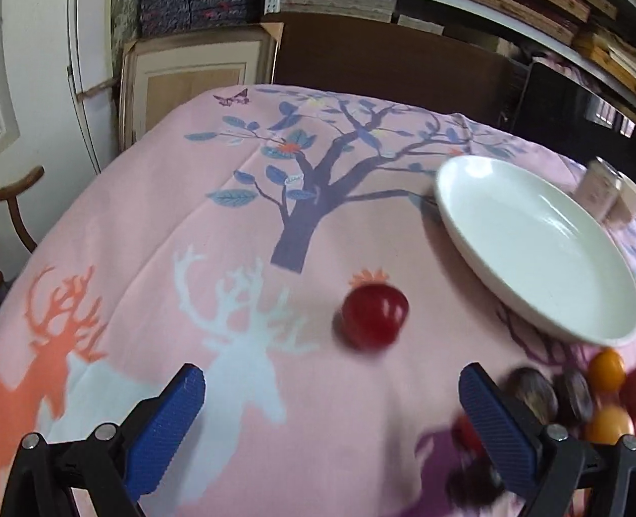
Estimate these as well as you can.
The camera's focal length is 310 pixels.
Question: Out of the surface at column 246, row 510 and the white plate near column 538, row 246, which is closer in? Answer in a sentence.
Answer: Of the surface at column 246, row 510 and the white plate near column 538, row 246, nearest the camera position is the surface at column 246, row 510.

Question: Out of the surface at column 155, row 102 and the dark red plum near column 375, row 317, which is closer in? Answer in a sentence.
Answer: Of the surface at column 155, row 102 and the dark red plum near column 375, row 317, nearest the camera position is the dark red plum near column 375, row 317.

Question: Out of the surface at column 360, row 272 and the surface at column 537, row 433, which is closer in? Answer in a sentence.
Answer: Of the surface at column 360, row 272 and the surface at column 537, row 433, nearest the camera position is the surface at column 537, row 433.

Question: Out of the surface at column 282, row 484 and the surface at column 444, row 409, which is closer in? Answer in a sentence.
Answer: Of the surface at column 282, row 484 and the surface at column 444, row 409, nearest the camera position is the surface at column 282, row 484.

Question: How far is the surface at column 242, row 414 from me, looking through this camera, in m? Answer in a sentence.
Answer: From where the picture was taken, the surface at column 242, row 414 is about 0.143 meters away.

